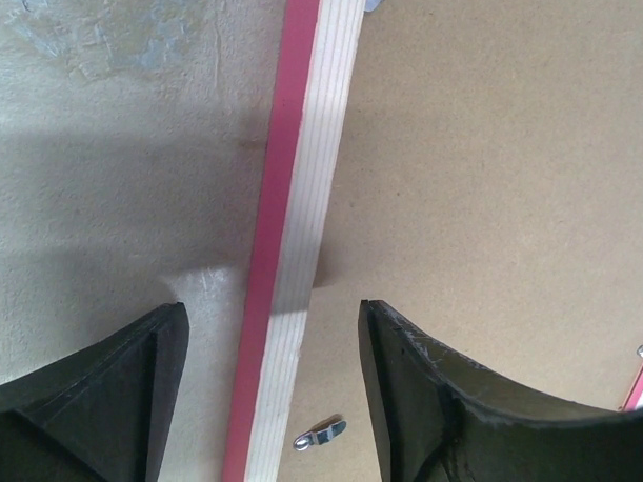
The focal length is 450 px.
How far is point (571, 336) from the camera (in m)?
0.278
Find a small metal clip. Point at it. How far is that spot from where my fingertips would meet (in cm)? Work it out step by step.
Where the fingertips would meet: at (273, 310), depth ≈ 14.8 cm
Small metal clip: at (328, 428), depth ≈ 20.6 cm
Forward = object depth − fingertip depth = 20.6 − 14.8 = 5.8 cm
Right of the fingertips ≈ 2.2 cm
Down from the fingertips ≈ 6.4 cm
Straight-line distance = √(forward² + right² + down²) = √(5.8² + 2.2² + 6.4²) = 8.9 cm
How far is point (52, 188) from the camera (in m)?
0.121
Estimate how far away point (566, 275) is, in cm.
25.1
